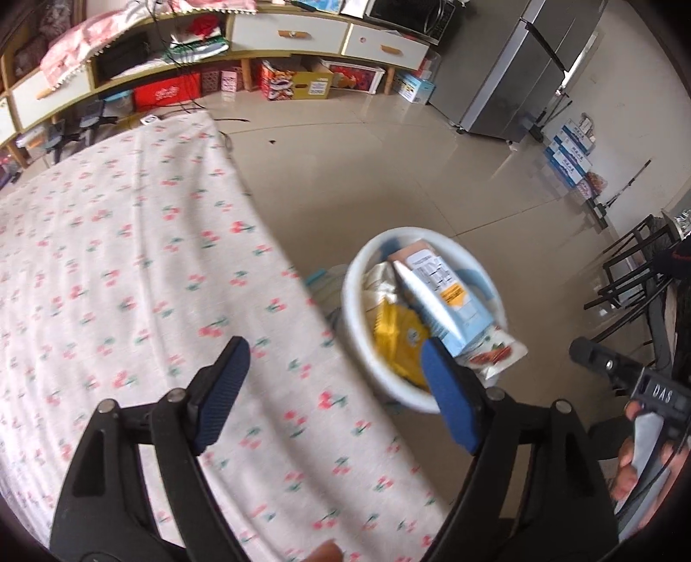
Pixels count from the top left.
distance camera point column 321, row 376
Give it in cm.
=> approximately 17.2 cm
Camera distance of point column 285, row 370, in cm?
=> approximately 16.7 cm
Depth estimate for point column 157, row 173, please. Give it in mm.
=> approximately 210 mm
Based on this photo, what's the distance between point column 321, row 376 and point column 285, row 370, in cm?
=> approximately 2.5 cm
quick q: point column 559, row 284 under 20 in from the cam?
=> no
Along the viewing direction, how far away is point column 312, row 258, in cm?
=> approximately 59.2 cm
